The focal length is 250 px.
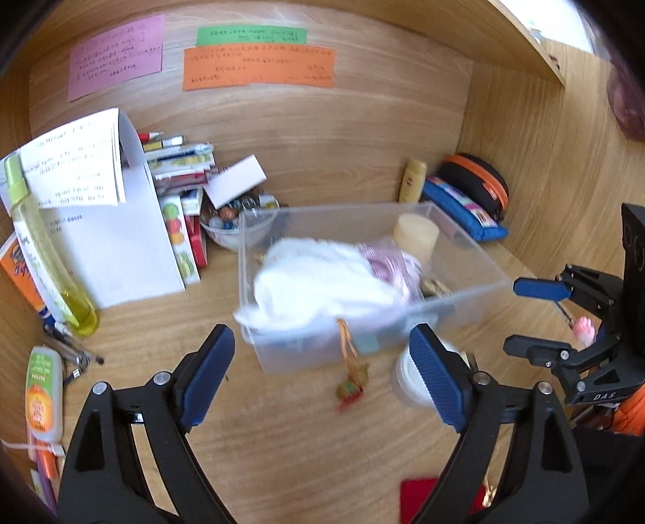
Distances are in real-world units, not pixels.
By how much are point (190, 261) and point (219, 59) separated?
10.14 inches

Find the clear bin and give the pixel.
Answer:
(464,290)

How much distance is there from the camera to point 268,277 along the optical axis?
0.501ft

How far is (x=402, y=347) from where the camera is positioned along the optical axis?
0.760 feet

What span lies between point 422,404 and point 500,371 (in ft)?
0.38

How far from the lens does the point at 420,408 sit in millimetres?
180

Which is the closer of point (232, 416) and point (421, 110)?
point (232, 416)

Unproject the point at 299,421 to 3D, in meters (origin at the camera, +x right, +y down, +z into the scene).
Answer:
(-0.019, 0.129, 0.169)

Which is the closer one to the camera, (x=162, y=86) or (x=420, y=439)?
(x=420, y=439)

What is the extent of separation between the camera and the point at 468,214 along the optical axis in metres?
0.36

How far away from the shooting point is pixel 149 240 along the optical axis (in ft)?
0.69

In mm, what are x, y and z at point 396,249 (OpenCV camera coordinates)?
(68, -10, 222)

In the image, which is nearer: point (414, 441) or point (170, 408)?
point (170, 408)

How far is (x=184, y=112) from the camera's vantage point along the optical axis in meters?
0.24

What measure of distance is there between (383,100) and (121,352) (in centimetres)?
50.1

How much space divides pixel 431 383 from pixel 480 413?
0.03 metres

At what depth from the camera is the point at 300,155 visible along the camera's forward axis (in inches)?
13.94

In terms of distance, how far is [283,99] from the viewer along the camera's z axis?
0.943 ft
